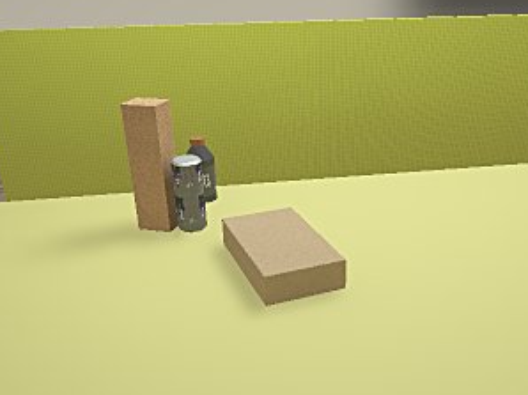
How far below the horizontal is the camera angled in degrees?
21

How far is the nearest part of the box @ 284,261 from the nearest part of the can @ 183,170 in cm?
7.3

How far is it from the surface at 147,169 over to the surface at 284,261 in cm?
34.0

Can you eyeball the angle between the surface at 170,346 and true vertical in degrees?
90

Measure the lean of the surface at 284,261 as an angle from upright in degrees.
90

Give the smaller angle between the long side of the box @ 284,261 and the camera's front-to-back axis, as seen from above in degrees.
18

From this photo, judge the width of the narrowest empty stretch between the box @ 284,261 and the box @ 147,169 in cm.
11.7

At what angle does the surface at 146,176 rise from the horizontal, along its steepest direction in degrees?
90

